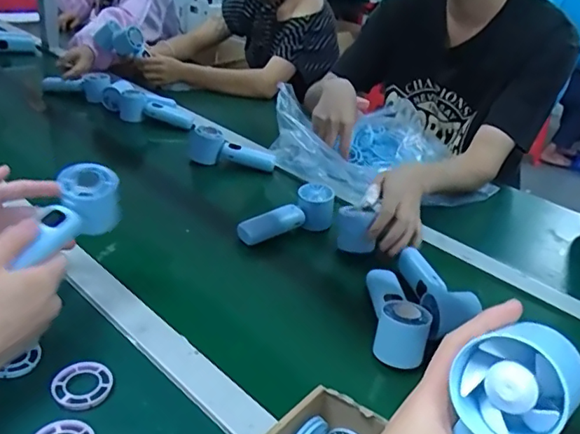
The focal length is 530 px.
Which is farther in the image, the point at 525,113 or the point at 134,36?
the point at 134,36

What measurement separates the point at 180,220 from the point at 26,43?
0.93m

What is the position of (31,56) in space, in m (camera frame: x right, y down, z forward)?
(-0.703, -0.437, 1.441)

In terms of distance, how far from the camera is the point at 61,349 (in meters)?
0.51

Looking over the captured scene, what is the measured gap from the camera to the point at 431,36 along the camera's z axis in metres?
1.17

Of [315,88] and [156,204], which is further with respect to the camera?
[315,88]

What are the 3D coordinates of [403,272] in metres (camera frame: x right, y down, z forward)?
(0.149, 0.073, 0.700)

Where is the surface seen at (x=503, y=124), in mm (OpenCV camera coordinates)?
(416, -181, 1034)

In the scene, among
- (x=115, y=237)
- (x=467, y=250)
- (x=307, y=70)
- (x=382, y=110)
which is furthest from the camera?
(x=307, y=70)

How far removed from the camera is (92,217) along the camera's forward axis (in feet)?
1.74

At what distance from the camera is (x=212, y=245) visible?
77.4 centimetres

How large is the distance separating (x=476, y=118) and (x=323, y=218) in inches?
18.43

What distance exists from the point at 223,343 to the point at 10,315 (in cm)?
37.9

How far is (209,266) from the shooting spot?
77.0cm

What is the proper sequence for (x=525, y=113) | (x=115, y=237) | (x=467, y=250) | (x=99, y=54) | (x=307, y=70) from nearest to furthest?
(x=115, y=237)
(x=467, y=250)
(x=525, y=113)
(x=99, y=54)
(x=307, y=70)

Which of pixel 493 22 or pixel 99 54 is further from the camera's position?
pixel 99 54

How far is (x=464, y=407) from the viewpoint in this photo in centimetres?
26.8

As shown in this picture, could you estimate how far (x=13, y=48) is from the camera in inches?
55.25

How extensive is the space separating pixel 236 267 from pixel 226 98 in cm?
76.5

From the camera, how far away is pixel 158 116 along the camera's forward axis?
108.7 centimetres

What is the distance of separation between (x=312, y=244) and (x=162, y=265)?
8.90 inches

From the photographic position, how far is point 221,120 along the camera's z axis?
1490 mm

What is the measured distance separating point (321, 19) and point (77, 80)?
2.071ft
